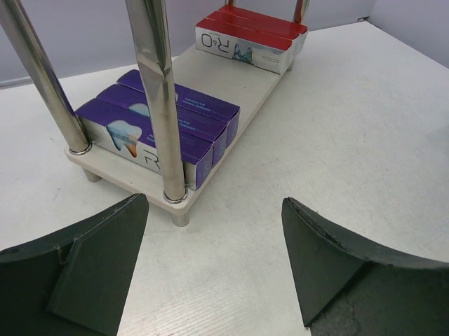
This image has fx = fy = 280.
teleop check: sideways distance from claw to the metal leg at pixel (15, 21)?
Left 0.182m
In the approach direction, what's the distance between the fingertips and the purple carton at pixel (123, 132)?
0.166m
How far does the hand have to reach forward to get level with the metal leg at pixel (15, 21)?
0.172m
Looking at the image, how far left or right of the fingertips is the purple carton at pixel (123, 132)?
Left 0.118m
